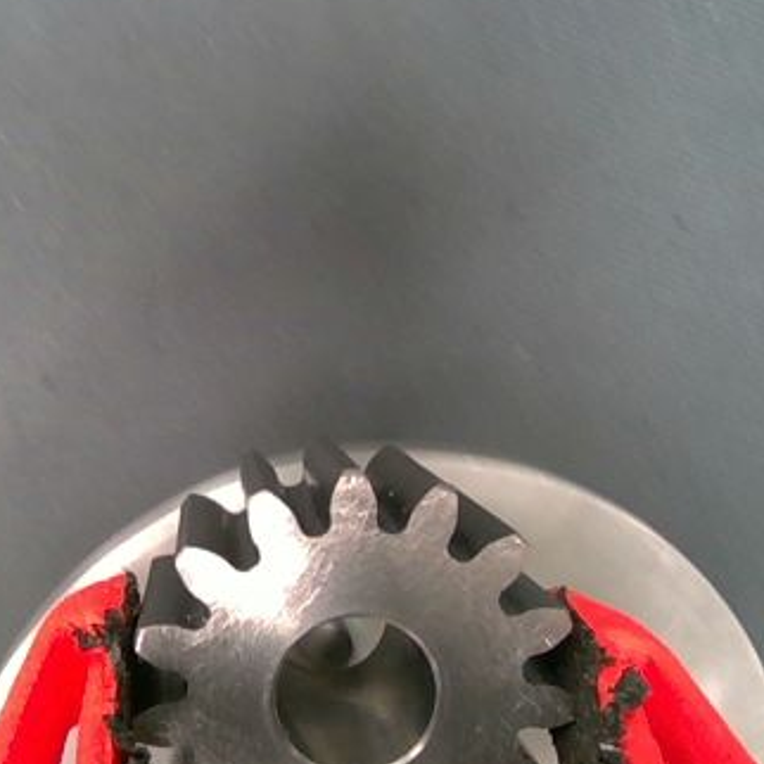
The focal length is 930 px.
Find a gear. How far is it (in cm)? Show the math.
Location: (368, 667)
Edges: (174, 676), (539, 676)
Size in the image = 539 − 174 = 365 px
Physical size ≈ 3.4 cm
Depth = focal length × physical size ÷ size in the image = 930 × 3.4 ÷ 365 = 8.7 cm
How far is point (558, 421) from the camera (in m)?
0.140
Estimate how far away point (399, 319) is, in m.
0.136
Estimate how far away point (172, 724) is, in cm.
8.4
